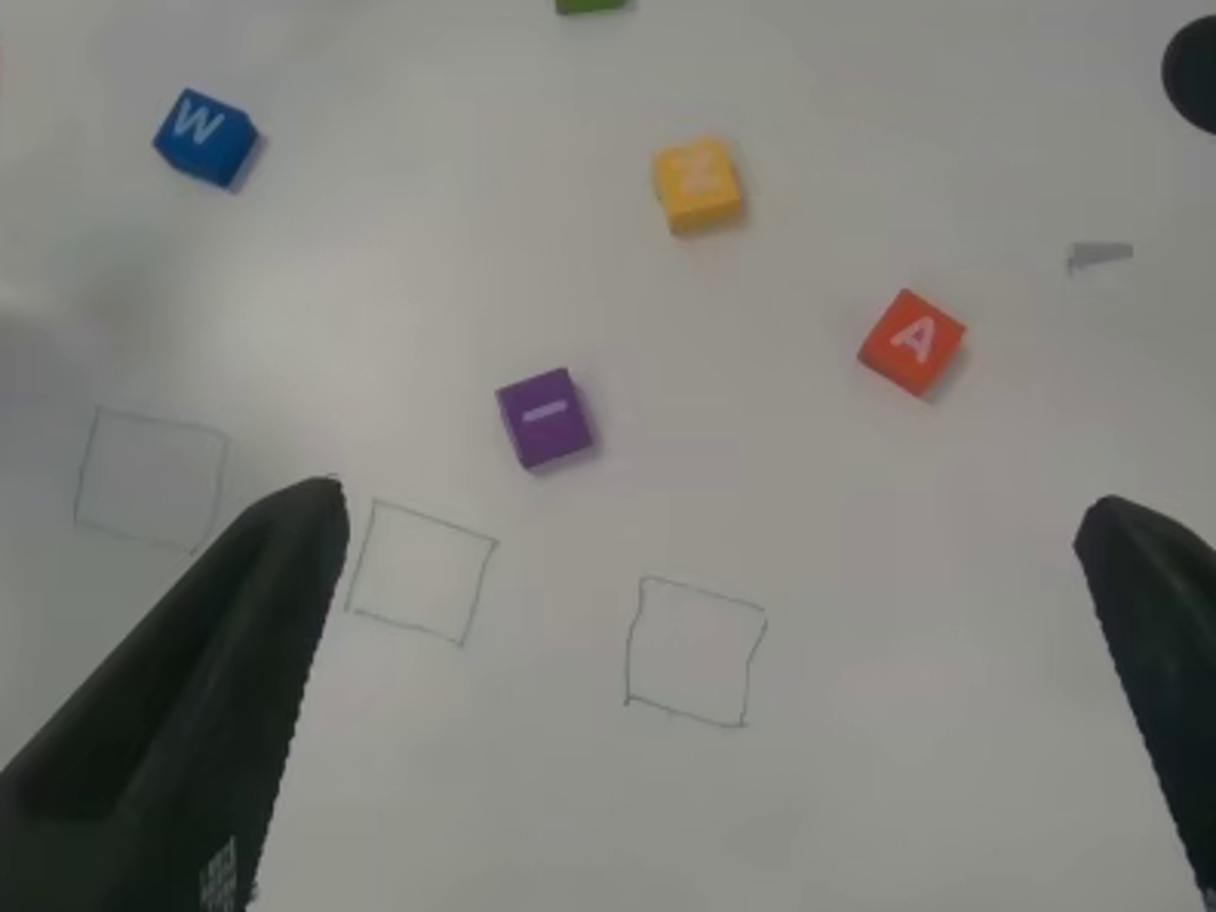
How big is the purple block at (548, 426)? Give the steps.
Physical size ≈ 3.2 cm
Edge pixels: (530, 378), (559, 455)
Apparent size = √((559 - 530)² + (455 - 378)²) = 82 px
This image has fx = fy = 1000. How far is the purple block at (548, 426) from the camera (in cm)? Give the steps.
Distance from the camera = focal length × physical size / apparent size = 1000 × 3.2 / 82 = 39.0 cm
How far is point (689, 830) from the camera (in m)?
0.373
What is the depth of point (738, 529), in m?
0.393
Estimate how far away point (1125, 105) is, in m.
0.422
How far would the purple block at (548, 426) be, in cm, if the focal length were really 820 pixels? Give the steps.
Distance from the camera = focal length × physical size / apparent size = 820 × 3.2 / 82 = 32.0 cm
